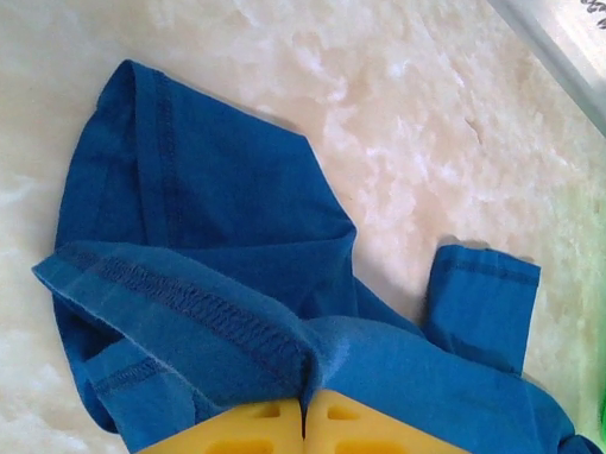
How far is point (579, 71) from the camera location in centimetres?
50.2

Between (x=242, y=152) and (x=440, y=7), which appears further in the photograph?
(x=440, y=7)

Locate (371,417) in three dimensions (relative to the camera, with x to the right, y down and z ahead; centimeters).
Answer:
(1.1, 3.2, 7.7)

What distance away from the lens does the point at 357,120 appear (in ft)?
1.048

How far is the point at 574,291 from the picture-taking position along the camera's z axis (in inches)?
18.96

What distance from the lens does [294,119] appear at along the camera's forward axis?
11.43 inches

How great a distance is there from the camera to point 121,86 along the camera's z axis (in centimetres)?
23.1

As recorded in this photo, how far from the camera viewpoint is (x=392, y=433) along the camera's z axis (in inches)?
2.82

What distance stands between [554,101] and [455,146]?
0.170 m

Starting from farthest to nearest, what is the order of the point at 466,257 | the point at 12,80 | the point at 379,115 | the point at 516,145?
the point at 516,145
the point at 466,257
the point at 379,115
the point at 12,80

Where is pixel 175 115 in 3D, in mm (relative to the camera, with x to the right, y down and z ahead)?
(-65, -57, 241)

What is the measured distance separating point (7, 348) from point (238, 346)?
160 mm

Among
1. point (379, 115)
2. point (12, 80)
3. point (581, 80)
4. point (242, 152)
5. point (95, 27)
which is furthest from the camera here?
point (581, 80)

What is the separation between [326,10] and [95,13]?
14.6 centimetres

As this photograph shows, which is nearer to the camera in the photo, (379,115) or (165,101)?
(165,101)

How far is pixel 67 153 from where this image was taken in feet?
0.713

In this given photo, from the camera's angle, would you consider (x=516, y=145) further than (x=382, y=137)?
Yes

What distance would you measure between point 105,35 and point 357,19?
6.71 inches

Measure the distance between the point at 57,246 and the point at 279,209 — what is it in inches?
4.65

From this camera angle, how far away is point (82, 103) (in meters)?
0.222

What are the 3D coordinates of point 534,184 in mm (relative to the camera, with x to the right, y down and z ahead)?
(219, -40, 444)

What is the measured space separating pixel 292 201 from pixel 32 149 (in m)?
0.137

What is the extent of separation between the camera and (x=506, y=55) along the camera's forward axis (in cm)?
42.4
